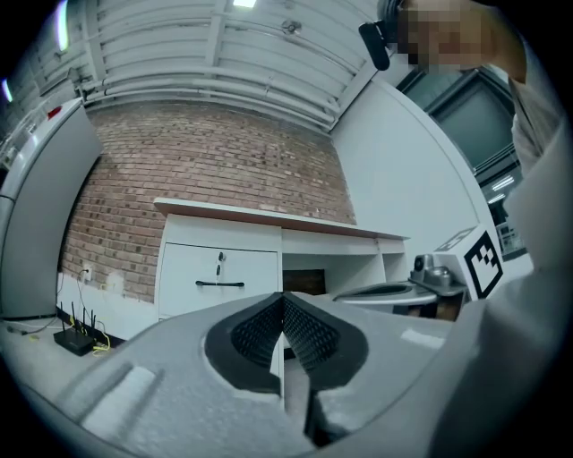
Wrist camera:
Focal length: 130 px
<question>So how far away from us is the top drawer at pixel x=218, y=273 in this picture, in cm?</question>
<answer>It's about 29.0 centimeters away.</answer>
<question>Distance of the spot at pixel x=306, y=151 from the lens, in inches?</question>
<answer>Roughly 58.8 inches.</answer>
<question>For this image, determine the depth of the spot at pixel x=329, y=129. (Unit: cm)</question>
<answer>Around 171.8 centimeters.</answer>
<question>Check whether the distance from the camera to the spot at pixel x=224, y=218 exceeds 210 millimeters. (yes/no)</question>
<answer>Yes.</answer>
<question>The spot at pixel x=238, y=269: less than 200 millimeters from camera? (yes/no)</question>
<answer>No.</answer>
